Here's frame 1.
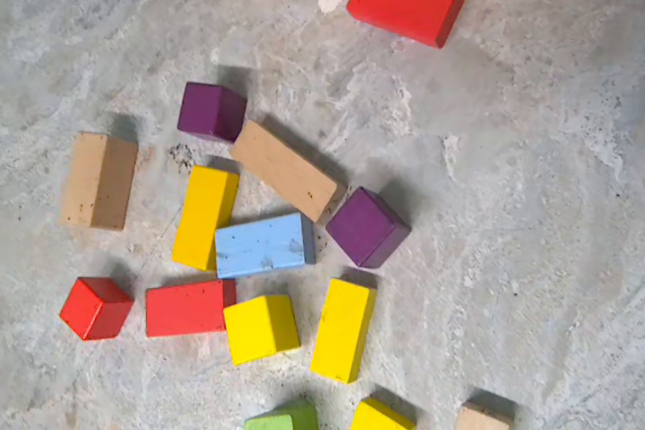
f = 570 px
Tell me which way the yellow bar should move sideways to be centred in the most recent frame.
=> right
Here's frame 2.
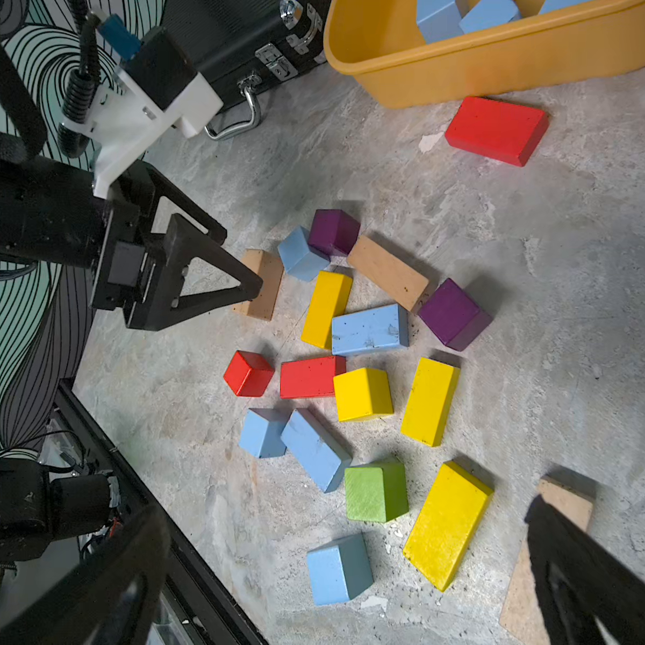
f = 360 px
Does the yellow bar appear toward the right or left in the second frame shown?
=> right
